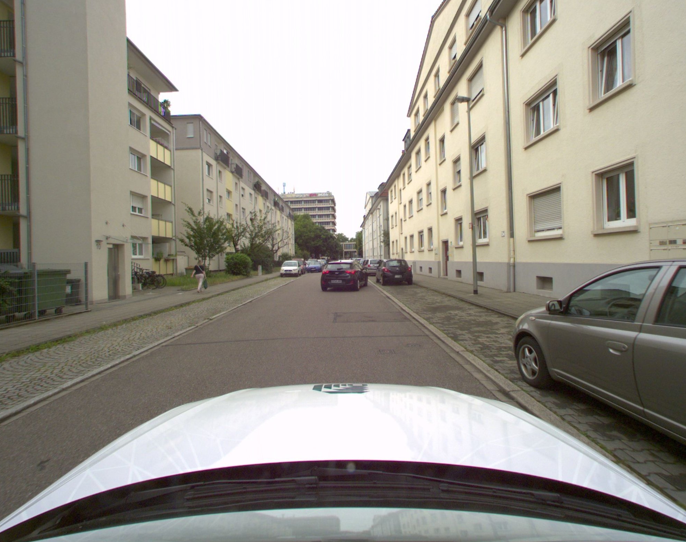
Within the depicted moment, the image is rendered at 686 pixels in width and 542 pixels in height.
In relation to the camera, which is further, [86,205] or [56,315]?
[86,205]

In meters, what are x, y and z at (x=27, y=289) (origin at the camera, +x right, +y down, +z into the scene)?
(-8.17, 0.46, 8.50)

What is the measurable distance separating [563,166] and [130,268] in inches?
641

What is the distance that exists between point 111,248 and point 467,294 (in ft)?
46.0

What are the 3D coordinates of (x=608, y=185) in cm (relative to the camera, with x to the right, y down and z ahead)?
(651, -208, 833)

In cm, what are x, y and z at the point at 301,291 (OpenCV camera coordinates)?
(-206, 95, 1648)

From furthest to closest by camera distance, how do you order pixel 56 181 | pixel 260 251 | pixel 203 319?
pixel 260 251 → pixel 56 181 → pixel 203 319

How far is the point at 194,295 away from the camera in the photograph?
15249mm

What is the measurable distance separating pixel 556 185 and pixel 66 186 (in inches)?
643

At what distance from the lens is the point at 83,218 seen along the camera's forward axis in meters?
11.8

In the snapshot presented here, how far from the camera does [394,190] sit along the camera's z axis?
3807 cm

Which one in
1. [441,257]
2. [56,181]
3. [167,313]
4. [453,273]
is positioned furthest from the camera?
[441,257]

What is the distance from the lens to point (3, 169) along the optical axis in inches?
497

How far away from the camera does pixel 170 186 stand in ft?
83.5

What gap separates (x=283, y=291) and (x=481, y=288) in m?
9.06

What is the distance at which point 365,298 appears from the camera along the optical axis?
1251cm

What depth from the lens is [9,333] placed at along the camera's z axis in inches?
283

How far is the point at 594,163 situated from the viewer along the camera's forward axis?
27.3 feet

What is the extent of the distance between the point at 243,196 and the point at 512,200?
39.8 meters

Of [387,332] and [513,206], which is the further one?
[513,206]

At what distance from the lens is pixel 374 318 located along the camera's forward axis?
8.48 meters

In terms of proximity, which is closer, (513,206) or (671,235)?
(671,235)

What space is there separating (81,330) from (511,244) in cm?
1325
